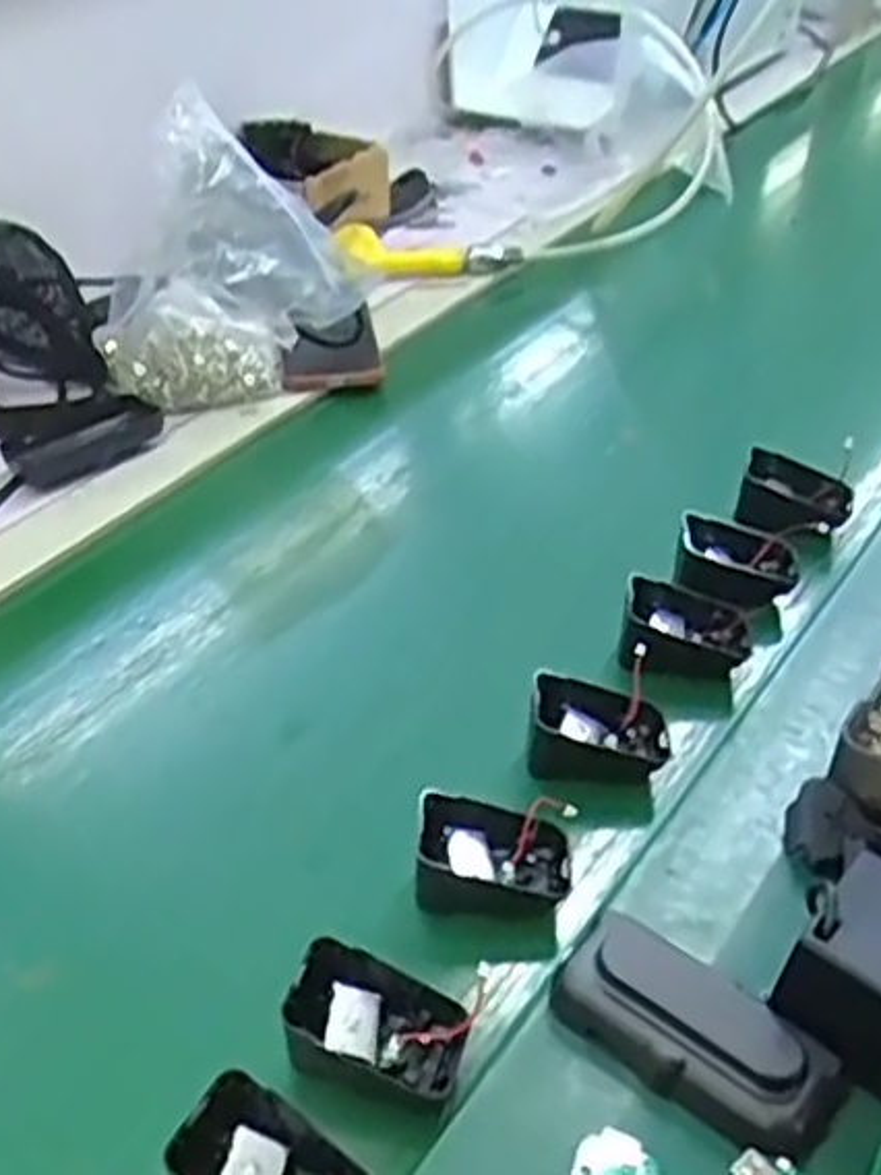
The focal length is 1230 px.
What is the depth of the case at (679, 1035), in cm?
47.3
